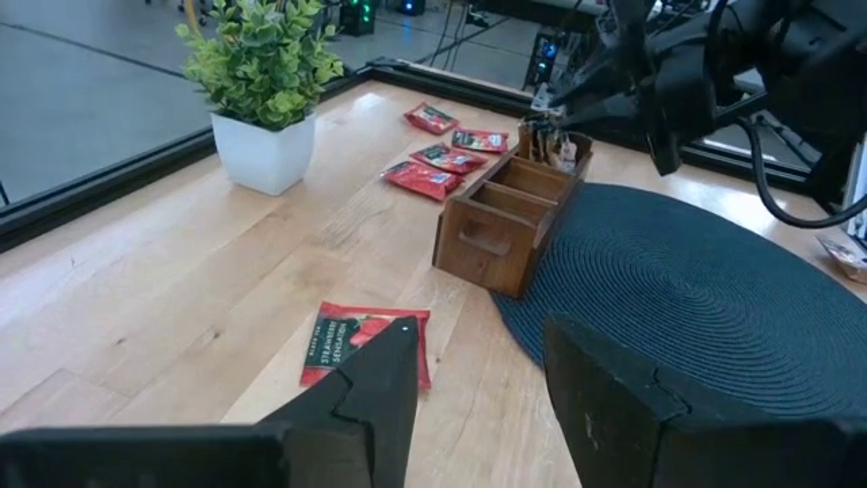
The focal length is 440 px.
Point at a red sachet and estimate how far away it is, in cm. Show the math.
Pixel: (416, 176)
Opposite edges: (389, 168), (452, 189)
Apparent size = √((452 − 389)² + (189 − 168)²) = 66 px
Actual size ≈ 7.5 cm
Depth = focal length × actual size ÷ apparent size = 440 × 7.5 ÷ 66 = 50.0 cm
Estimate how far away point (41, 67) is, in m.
2.740
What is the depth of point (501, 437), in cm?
25.0
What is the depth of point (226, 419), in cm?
23.3
